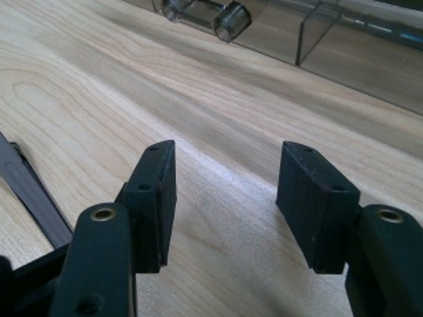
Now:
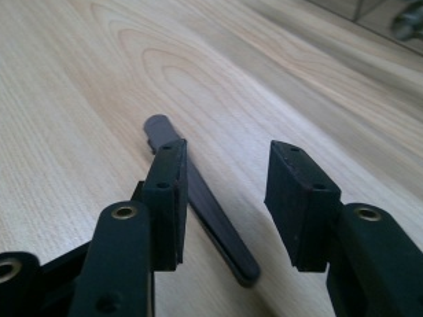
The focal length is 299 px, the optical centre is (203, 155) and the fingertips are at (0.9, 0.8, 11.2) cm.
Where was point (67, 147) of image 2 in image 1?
out of view
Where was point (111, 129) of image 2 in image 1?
out of view
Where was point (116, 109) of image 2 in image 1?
out of view
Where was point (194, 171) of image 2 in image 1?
[34, 177]
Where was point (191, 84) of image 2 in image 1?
[40, 96]
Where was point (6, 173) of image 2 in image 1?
out of view
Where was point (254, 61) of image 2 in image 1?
[100, 64]
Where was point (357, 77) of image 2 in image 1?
[190, 62]
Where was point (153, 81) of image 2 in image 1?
[3, 100]
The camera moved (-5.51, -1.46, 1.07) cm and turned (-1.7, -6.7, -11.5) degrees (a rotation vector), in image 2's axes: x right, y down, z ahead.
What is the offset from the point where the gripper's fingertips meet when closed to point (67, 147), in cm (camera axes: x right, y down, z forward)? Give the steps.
Same point in image 1: out of view, so can't triangulate
Depth by eye ≈ 14.4 cm
Right of the camera = (x - centre x) * depth / focal length = (67 - 203) * 14.4 / 299 = -6.5 cm
Down from the camera = (y - centre y) * depth / focal length = (147 - 155) * 14.4 / 299 = -0.4 cm
From the fingertips = (right, down, depth) - fingertips = (-6.5, -0.4, 14.4) - (0.9, 0.8, 11.2) = (-7.4, -1.2, 3.2) cm
Is that point where the fingertips would close? no
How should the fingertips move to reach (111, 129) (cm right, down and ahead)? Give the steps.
Same point in image 1: out of view, so can't triangulate
Depth by eye ≈ 14.8 cm
Right of the camera = (x - centre x) * depth / focal length = (111 - 203) * 14.8 / 299 = -4.6 cm
Down from the camera = (y - centre y) * depth / focal length = (129 - 155) * 14.8 / 299 = -1.3 cm
From the fingertips = (right, down, depth) - fingertips = (-4.6, -1.3, 14.8) - (0.9, 0.8, 11.2) = (-5.5, -2.1, 3.6) cm
Is that point where the fingertips would close? no
